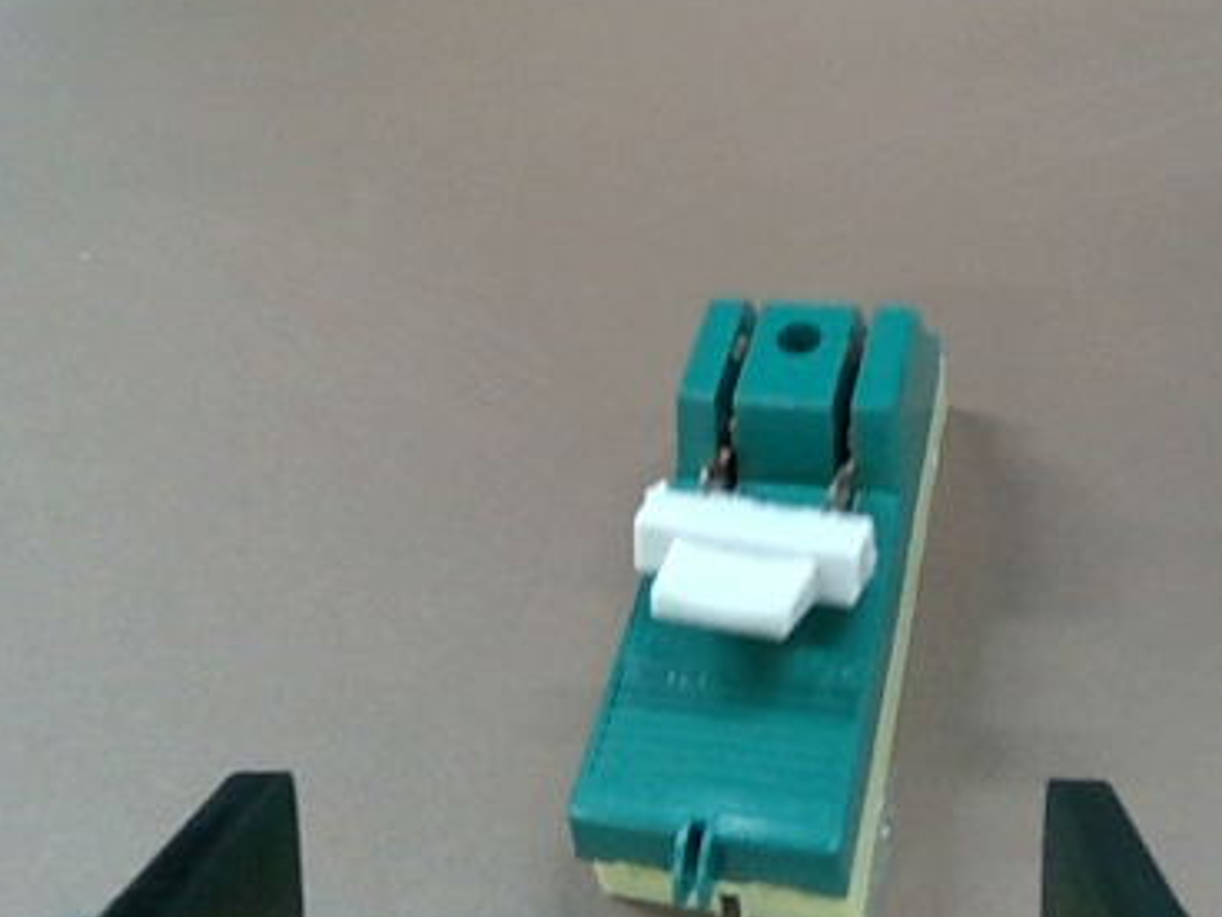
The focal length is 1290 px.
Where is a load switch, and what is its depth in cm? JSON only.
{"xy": [762, 612], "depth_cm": 19.4}
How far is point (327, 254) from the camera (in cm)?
36.3
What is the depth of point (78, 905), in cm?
22.7
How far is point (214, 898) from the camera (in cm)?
12.8
